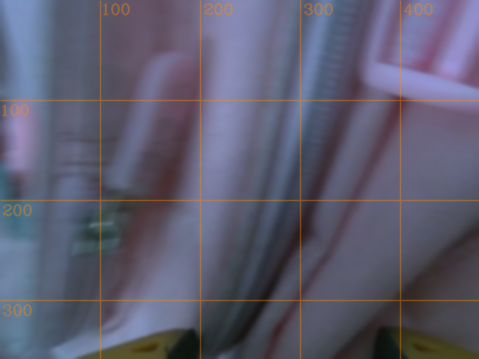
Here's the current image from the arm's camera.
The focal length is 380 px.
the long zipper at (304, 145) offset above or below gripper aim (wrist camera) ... Up by 0.052 m.
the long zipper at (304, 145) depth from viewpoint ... 0.075 m.
